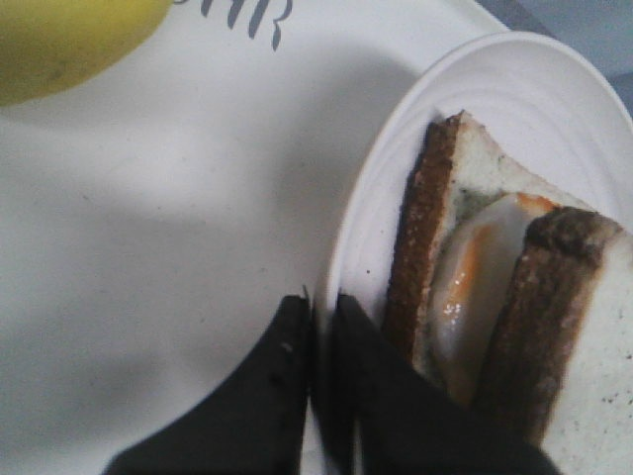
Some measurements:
- Find the distance between the point at (491, 384) and the point at (492, 125). Use cm.
- Approximately 9.8 centimetres.
- Find the distance between the point at (538, 161) and the point at (266, 53). Use cm.
- Approximately 12.1 centimetres.
- Find the distance between the point at (367, 58) and the point at (557, 231). Use cm.
- Approximately 15.4 centimetres.
- Give me the depth of the point at (557, 231). Use cm.
- Approximately 12.6 centimetres.
